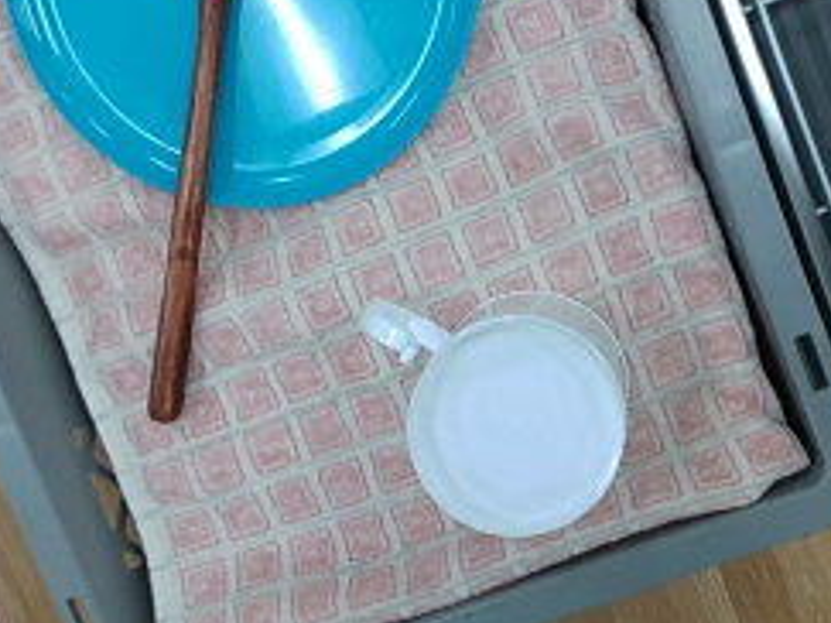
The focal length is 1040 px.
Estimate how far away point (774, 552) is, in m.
0.486
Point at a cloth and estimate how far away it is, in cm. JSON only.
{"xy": [292, 528], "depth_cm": 40.7}
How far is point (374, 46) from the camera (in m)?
0.371
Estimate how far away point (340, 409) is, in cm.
39.6
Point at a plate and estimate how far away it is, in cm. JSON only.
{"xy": [353, 18], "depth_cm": 37.1}
